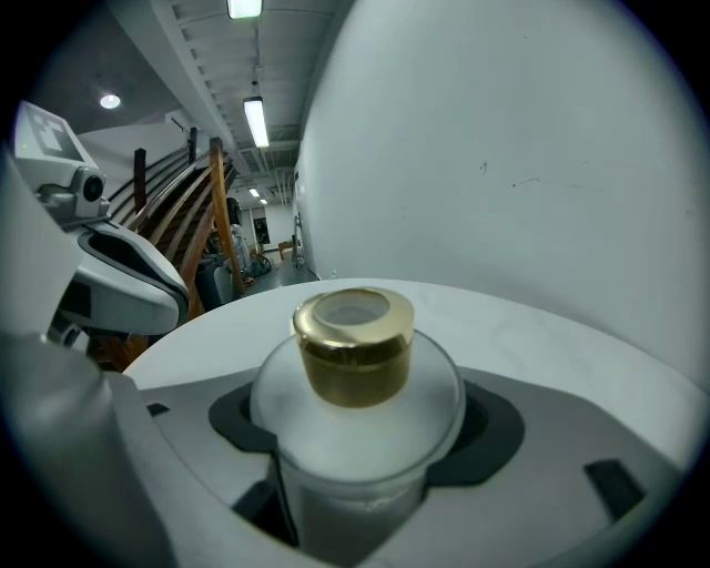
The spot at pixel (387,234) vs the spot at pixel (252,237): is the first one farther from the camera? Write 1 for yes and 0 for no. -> 0
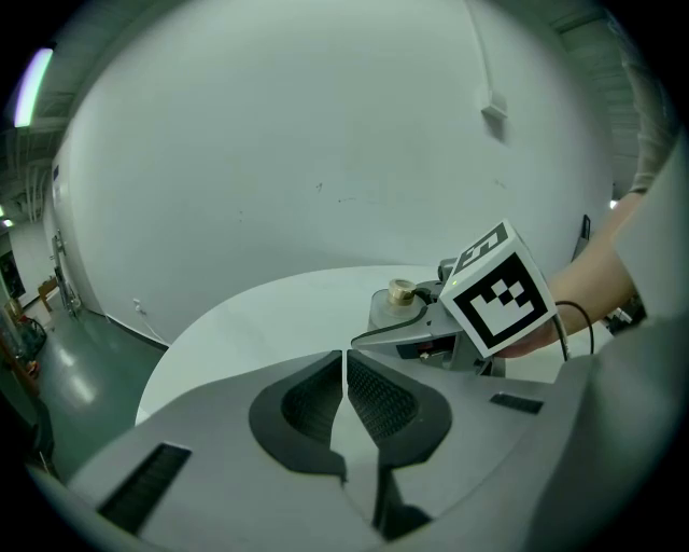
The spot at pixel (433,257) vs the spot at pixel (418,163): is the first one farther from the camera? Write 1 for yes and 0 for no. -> 1
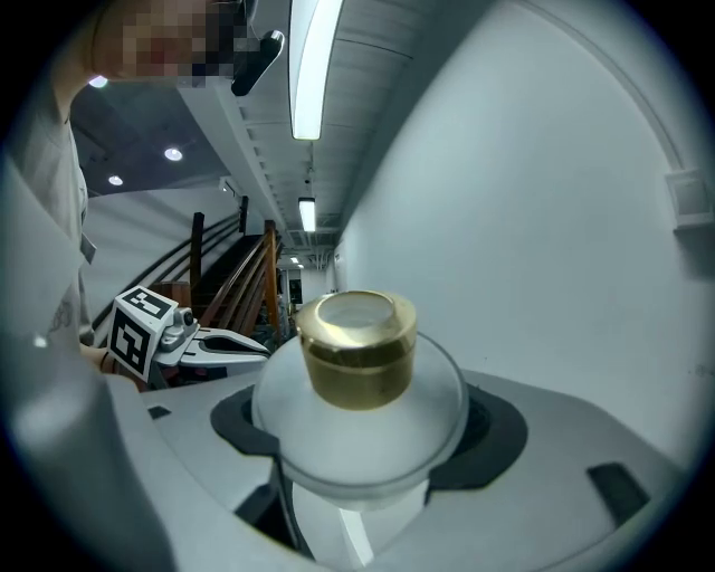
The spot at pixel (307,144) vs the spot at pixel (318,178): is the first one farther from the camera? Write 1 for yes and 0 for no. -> 0
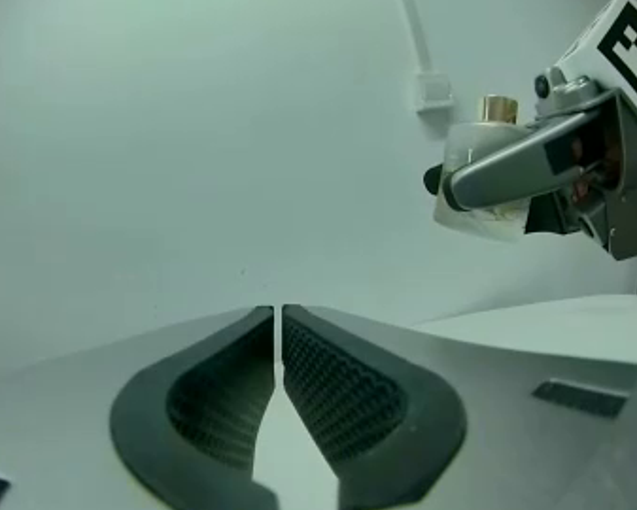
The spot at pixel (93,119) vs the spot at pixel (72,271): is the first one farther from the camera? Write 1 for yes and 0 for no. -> 0
